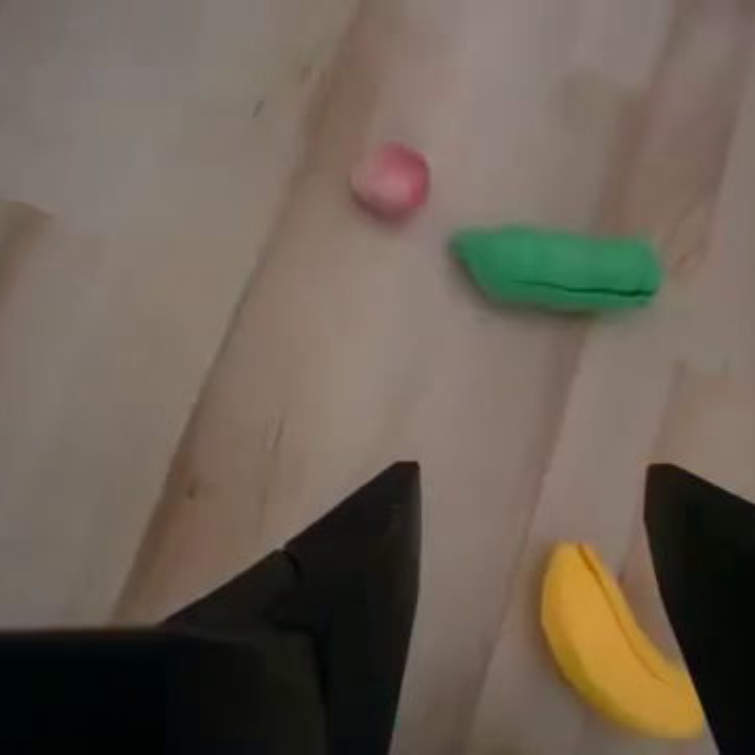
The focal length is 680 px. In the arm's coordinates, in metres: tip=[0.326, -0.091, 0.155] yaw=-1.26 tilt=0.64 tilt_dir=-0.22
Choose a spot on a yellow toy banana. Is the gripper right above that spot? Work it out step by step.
Yellow toy banana: at (638, 688)
Where the gripper would land: (353, 511)
Offset right in the image ~ 0.105 m
Offset up in the image ~ -0.067 m
Image right, in the arm's axes = (cos(yaw), sin(yaw)) = (cos(-1.26), sin(-1.26)) = (0.306, -0.952)
Image up, in the arm's axes = (-sin(yaw), cos(yaw)) = (0.952, 0.306)
Move = offset right * image right + offset up * image up = 0.105 * (0.306, -0.952) + (-0.067) * (0.952, 0.306) = (-0.032, -0.120) m
New position = tip + move = (0.326, -0.091) + (-0.032, -0.120) = (0.294, -0.211) m
Length of the move = sqrt((-0.032)**2 + (-0.120)**2) = 0.124 m
Lined up (within 0.02 m)? 0.124 >= 0.02, so no
